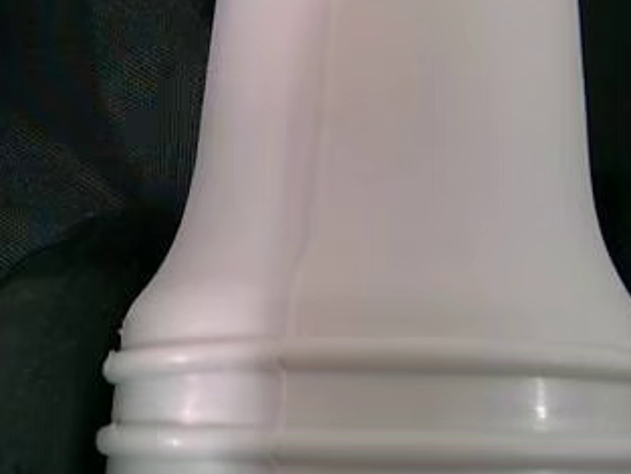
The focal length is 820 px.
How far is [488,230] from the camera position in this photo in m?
0.062

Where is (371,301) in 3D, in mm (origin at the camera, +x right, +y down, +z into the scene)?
(4, 5, 59)

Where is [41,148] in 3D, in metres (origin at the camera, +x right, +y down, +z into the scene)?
(-0.033, -0.011, 0.097)

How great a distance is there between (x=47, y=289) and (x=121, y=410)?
1.2 cm

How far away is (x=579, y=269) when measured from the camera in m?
0.064

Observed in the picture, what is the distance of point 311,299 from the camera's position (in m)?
0.059

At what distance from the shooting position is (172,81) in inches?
3.82

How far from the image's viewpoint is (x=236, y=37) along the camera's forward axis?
7.1 cm

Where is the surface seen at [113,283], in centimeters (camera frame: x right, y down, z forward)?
(-1.7, 0.4, 7.0)

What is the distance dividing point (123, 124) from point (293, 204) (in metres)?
0.042

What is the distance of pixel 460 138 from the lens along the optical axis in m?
0.064

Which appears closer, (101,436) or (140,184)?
(101,436)

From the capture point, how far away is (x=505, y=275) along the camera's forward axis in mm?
61

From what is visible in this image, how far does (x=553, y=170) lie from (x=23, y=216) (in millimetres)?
61

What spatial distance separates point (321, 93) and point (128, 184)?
39 millimetres

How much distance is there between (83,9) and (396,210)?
5.8 centimetres

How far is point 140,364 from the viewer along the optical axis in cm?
6.2

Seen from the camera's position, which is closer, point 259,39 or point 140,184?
point 259,39

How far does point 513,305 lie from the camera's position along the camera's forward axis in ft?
0.196
